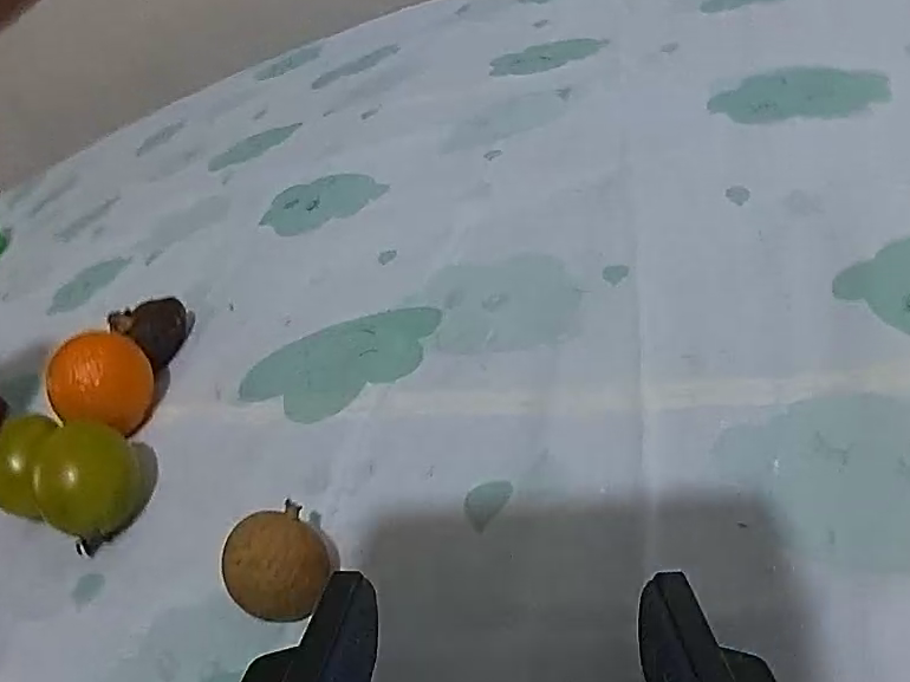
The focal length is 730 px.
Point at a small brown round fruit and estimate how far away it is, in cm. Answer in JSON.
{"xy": [277, 564], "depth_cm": 14.6}
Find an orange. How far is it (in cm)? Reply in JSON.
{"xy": [99, 377], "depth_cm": 21.4}
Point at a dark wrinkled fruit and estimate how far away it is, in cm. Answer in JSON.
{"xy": [158, 324], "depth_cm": 25.3}
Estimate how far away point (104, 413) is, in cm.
21.6
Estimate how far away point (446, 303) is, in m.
0.221
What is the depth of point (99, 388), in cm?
21.4
